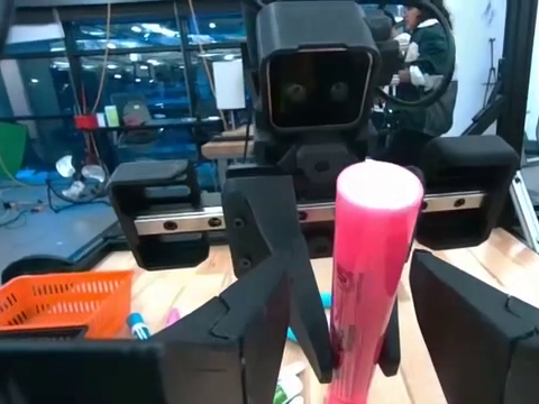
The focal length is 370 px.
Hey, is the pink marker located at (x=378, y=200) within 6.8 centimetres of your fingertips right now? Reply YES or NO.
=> YES
